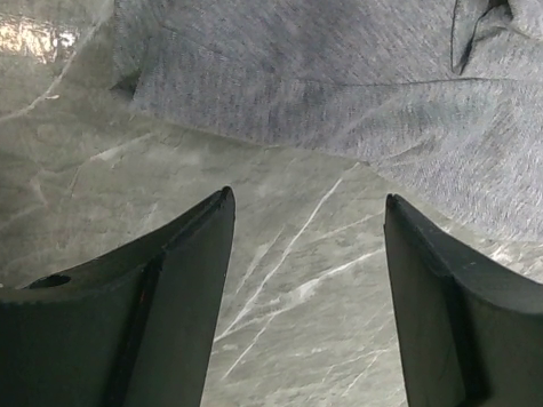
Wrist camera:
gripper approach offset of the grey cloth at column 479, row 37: 78 mm
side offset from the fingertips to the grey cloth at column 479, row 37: Right 70 mm
